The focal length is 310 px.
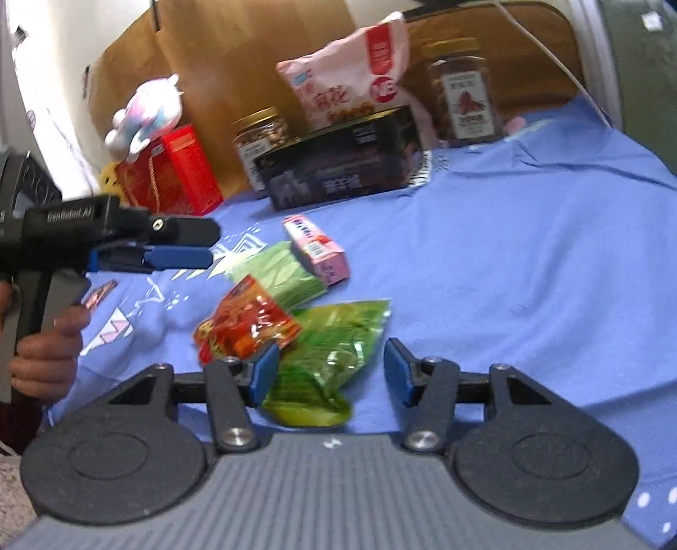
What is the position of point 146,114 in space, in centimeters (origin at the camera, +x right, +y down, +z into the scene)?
(-35.9, -30.8, 47.9)

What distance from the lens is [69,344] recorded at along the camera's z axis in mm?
159

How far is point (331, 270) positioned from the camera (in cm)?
22.6

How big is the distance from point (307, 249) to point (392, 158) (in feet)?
0.536

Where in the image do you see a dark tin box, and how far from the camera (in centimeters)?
[338,169], 36.5 centimeters

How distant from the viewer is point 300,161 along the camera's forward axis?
1.252 ft

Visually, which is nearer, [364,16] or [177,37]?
[364,16]

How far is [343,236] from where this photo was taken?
0.932 feet

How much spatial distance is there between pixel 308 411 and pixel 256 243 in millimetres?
262

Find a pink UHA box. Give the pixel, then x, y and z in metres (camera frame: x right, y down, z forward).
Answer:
(315,250), at (-0.012, -0.018, 0.237)

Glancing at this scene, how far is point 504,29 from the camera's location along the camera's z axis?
1.126ft

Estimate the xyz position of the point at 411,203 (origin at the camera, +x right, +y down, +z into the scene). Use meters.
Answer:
(0.074, -0.064, 0.275)

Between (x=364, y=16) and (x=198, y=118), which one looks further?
(x=198, y=118)

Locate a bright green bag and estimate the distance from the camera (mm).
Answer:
(334, 351), 134 mm

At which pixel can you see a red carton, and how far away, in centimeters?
(169,173), 55.5 centimeters

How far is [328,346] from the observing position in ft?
0.452

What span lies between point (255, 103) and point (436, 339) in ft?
1.936

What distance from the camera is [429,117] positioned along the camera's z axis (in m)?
0.435

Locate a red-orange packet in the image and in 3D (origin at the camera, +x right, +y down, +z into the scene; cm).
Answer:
[245,323], at (-4.3, 2.5, 15.4)

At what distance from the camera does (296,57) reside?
1.585ft

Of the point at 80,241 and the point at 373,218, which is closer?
the point at 80,241

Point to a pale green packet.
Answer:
(281, 275)

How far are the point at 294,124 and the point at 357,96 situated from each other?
17.4cm
